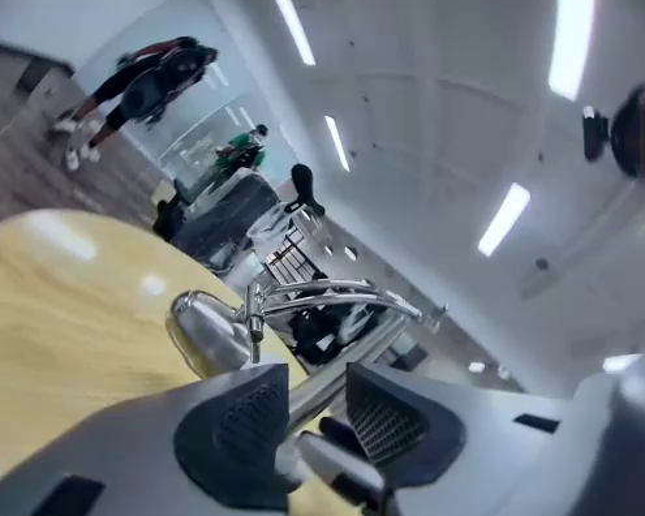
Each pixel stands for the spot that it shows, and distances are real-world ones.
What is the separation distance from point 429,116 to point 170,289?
3.633m

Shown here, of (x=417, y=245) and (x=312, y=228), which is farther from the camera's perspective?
(x=312, y=228)

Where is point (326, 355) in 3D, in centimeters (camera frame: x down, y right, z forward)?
(81.5, 3.6, 153.5)

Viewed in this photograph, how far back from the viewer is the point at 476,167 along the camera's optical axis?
2406mm

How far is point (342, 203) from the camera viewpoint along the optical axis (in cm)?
485.9

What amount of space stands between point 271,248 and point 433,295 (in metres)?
3.093

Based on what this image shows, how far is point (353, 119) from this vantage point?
3.696 metres

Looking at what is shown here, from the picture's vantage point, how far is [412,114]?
104.31 inches

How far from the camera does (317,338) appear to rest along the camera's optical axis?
1557 millimetres

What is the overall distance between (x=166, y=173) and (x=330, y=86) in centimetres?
364.3

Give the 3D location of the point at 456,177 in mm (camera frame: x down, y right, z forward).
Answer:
(-1360, 2249, 2837)

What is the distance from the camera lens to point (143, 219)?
1.474 metres

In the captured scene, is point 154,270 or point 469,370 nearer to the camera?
point 154,270

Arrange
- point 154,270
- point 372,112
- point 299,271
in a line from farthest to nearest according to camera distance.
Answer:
point 299,271
point 372,112
point 154,270

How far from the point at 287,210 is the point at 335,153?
174.34 inches

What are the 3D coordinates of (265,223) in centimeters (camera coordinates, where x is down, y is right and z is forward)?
(-17.8, -29.1, 97.0)

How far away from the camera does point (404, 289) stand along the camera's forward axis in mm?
5140

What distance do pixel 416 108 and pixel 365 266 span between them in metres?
3.915

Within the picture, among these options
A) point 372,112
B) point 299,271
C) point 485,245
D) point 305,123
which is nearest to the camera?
point 485,245

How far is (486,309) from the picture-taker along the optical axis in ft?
8.894

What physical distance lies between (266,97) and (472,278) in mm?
5080

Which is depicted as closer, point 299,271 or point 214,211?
point 214,211

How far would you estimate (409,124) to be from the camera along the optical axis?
9.344ft
